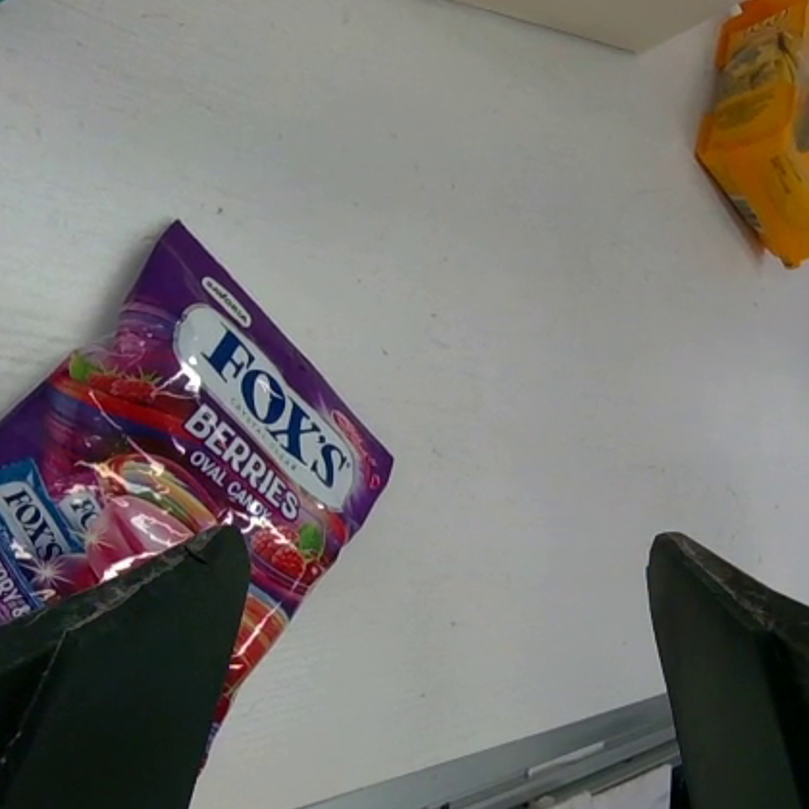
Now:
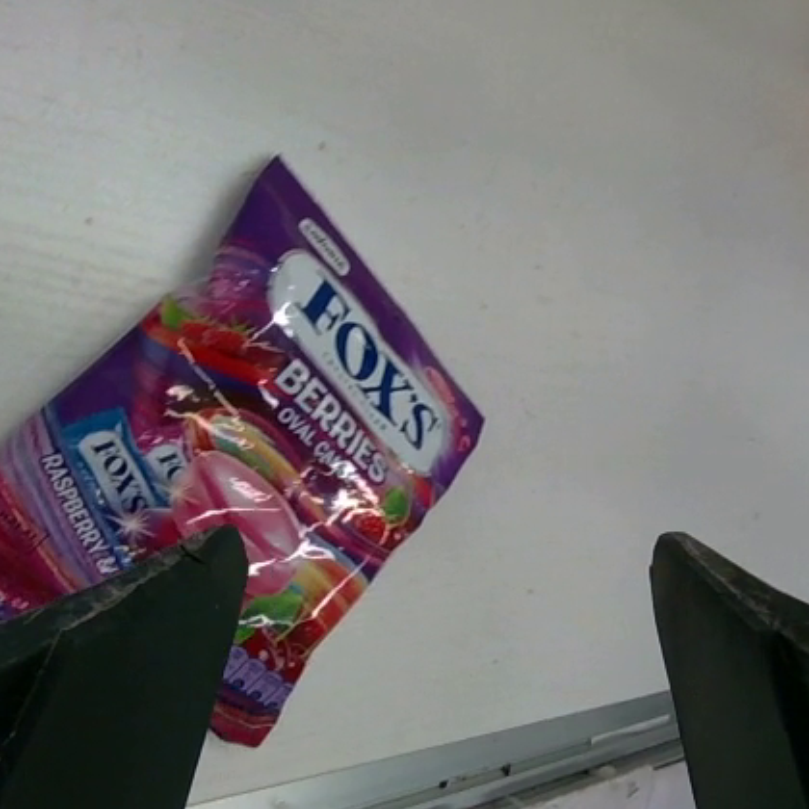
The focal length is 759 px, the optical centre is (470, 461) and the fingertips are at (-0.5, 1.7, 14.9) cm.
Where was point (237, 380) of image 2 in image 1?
[147, 426]
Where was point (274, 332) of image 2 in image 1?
[181, 381]
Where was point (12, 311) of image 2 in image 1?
out of view
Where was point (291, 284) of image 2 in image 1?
[196, 335]
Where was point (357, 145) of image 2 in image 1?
[253, 209]
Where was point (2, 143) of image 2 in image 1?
out of view
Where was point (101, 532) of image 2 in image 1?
[15, 581]
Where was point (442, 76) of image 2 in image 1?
[330, 145]
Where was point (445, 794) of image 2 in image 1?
out of view
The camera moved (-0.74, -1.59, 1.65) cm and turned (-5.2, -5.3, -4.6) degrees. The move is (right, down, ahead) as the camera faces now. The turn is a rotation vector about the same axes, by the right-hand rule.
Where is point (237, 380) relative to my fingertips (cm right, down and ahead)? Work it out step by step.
In image 1: (147, 426)
Lens distortion: small
Without the rotation = (147, 426) rotated by (5.2, 5.3, 4.6) degrees = (231, 336)
Shift in y = 336 - 380 = -44 px
Pixels from centre = 336 - 461 = -125 px
Depth = (focal length * move down - pixels from centre * move ahead) / shift = (759 * (-1.59) - (-125) * 1.65) / (-44) = (-1206.81 - (-206.25)) / (-44) = -1000.56 / (-44) = 22.7 cm
Right of the camera = (x - centre x) * depth / focal length = (237 - 470) * 22.7 / 759 = -7.0 cm
Down from the camera = (y - centre y) * depth / focal length = (380 - 461) * 22.7 / 759 = -2.4 cm
Offset = (right, down, depth) - fingertips = (-7.0, -2.4, 22.7) - (-0.5, 1.7, 14.9) = (-6.5, -4.1, 7.8) cm
Between the fingers? no
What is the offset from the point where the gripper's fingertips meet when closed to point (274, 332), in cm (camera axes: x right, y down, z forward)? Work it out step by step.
In image 1: (181, 381)
Lens distortion: small
Without the rotation = (181, 381) rotated by (5.2, 5.3, 4.6) degrees = (265, 294)
Shift in y = 294 - 332 = -38 px
Pixels from centre = 294 - 461 = -167 px
Depth = (focal length * move down - pixels from centre * move ahead) / shift = (759 * (-1.59) - (-167) * 1.65) / (-38) = (-1206.81 - (-275.55)) / (-38) = -931.26 / (-38) = 24.5 cm
Right of the camera = (x - centre x) * depth / focal length = (274 - 470) * 24.5 / 759 = -6.3 cm
Down from the camera = (y - centre y) * depth / focal length = (332 - 461) * 24.5 / 759 = -4.2 cm
Offset = (right, down, depth) - fingertips = (-6.3, -4.2, 24.5) - (-0.5, 1.7, 14.9) = (-5.8, -5.9, 9.6) cm
Between the fingers? no
